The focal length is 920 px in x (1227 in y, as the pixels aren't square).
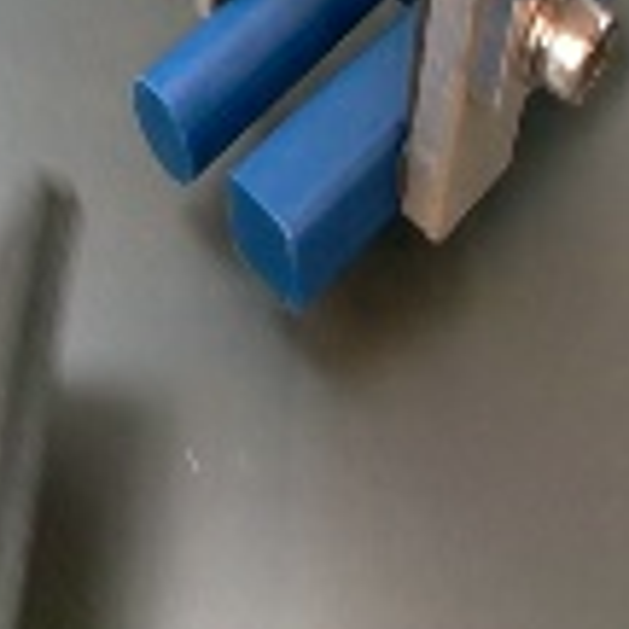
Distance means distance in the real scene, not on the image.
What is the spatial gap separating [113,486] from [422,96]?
6.3cm

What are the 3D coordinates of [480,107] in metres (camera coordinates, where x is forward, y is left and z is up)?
(0.129, -0.023, 0.022)

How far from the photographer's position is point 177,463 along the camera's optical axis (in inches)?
5.52

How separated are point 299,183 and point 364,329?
2.4 centimetres

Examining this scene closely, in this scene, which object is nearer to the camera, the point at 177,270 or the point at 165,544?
the point at 165,544

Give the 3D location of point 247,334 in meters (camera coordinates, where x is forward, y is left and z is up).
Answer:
(0.150, 0.011, -0.002)

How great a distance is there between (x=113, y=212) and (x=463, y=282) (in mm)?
62

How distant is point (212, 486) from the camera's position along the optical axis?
139mm

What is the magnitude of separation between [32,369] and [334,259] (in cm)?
5.0

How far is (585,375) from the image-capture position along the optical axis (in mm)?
145

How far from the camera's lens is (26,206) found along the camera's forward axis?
0.381ft

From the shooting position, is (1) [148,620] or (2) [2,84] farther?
(2) [2,84]

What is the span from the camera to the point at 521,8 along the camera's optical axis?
115 millimetres

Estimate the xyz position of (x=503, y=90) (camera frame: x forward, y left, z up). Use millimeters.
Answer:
(122, -25, 23)

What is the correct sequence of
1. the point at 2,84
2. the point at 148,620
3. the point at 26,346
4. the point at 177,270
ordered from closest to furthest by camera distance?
the point at 26,346 → the point at 148,620 → the point at 177,270 → the point at 2,84

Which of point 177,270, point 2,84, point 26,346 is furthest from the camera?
point 2,84

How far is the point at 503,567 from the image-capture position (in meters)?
0.13

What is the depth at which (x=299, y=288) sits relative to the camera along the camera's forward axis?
13.4 centimetres

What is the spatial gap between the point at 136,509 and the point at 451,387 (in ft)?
0.17

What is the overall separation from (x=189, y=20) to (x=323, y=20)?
3.5cm

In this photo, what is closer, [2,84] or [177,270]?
[177,270]

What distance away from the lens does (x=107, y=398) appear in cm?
14.5

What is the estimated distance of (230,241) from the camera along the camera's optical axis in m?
0.16
